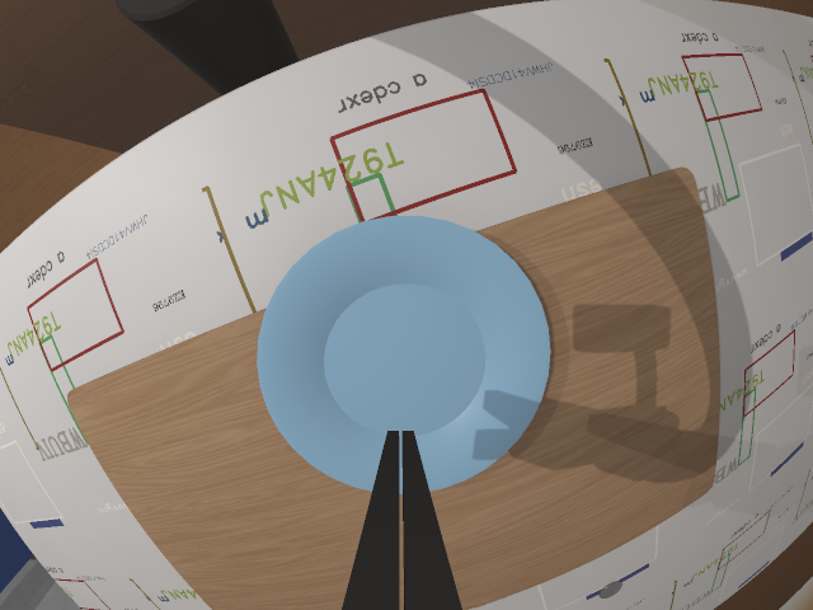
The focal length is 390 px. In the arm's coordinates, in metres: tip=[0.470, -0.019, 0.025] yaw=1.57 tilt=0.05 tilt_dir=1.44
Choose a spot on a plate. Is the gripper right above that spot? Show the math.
Plate: pixel (403, 350)
Spot straight below the gripper: (391, 360)
Offset right in the image ~ 0.007 m
Offset up in the image ~ 0.006 m
Image right, in the arm's axes = (cos(yaw), sin(yaw)) = (cos(1.57), sin(1.57)) = (0.001, 1.000)
Image up, in the arm's axes = (-sin(yaw), cos(yaw)) = (-1.000, 0.001)
Move = offset right * image right + offset up * image up = 0.007 * (0.001, 1.000) + 0.006 * (-1.000, 0.001) = (-0.006, 0.007) m
Target = tip + move = (0.470, -0.019) + (-0.006, 0.007) = (0.464, -0.012) m
Distance to move = sqrt((-0.006)**2 + 0.007**2) = 0.009 m
Lined up (within 0.02 m)? 0.009 < 0.02, so yes
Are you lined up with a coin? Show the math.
Coin: pixel (610, 590)
Spot straight below the gripper: (391, 360)
Offset right in the image ~ 0.209 m
Offset up in the image ~ -0.259 m
Image right, in the arm's axes = (cos(yaw), sin(yaw)) = (cos(1.57), sin(1.57)) = (0.001, 1.000)
Image up, in the arm's axes = (-sin(yaw), cos(yaw)) = (-1.000, 0.001)
Move = offset right * image right + offset up * image up = 0.209 * (0.001, 1.000) + (-0.259) * (-1.000, 0.001) = (0.259, 0.209) m
Target = tip + move = (0.470, -0.019) + (0.259, 0.209) = (0.729, 0.190) m
Distance to move = sqrt(0.259**2 + 0.209**2) = 0.333 m
Lined up (within 0.02 m)? 0.333 >= 0.02, so no
